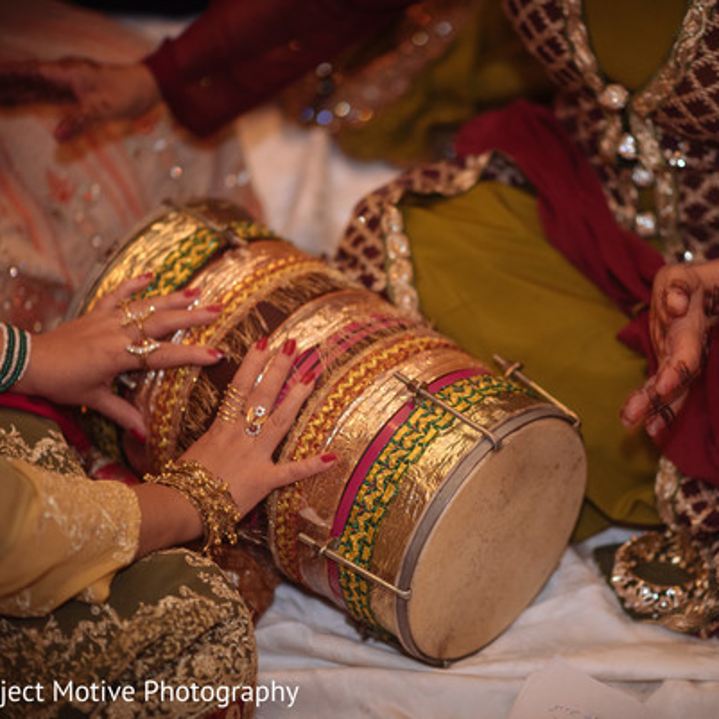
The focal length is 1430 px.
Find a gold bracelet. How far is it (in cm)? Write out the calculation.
Position in the image: (203, 501)
Edge pixels: (171, 459), (235, 542)
Apparent span = √((235 - 171)² + (542 - 459)²) = 105 px
Physical span ≈ 7.3 cm
Depth = focal length × physical span / apparent span = 1430 × 7.3 / 105 = 99.4 cm
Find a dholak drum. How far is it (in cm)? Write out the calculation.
Position in the image: (389, 427)
Edge pixels: (146, 223), (533, 596)
Apparent span = √((533 - 146)² + (596 - 223)²) = 537 px
Physical span ≈ 39.1 cm
Depth = focal length × physical span / apparent span = 1430 × 39.1 / 537 = 104.1 cm
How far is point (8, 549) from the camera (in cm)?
84.0
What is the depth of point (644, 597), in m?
1.16
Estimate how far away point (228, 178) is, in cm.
144.9
